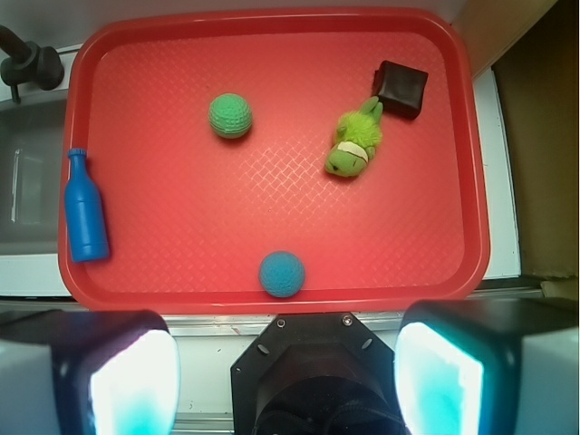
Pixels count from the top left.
Prompt: Quick one: is the black block under 3 cm wide?
Response: Nope

Prompt: Quick one: is the blue plastic bottle under 2 cm wide?
Response: Nope

Prompt: Quick one: is the pale green dimpled ball @ (231, 117) under 8.5 cm wide?
Response: Yep

Prompt: Quick one: is the blue ball @ (282, 275) under 8 cm wide?
Response: Yep

Prompt: Depth of the blue plastic bottle from the viewer?
Response: 27.8 cm

Prompt: What's the camera depth reading for the black block?
Response: 28.8 cm

